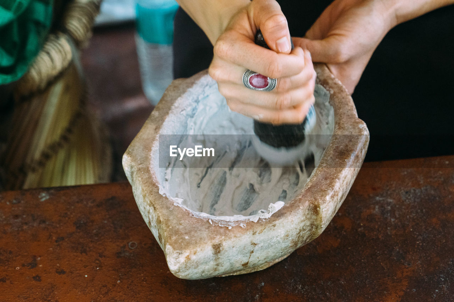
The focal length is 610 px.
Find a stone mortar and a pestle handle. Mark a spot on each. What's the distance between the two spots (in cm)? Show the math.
Stone mortar: at (263, 235), depth ≈ 43.4 cm
Pestle handle: at (280, 130), depth ≈ 51.1 cm
Offset across the image ≈ 8.0 cm
Depth offset = 51.1 - 43.4 = 7.7 cm
Distance = √(offset across the image² + depth offset²) = √(8.0² + 7.7²) = 11.1 cm
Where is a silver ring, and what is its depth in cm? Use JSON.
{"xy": [259, 79], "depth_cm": 48.2}
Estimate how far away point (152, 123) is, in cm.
50.4
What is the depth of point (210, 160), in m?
0.554
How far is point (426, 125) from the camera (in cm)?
66.9
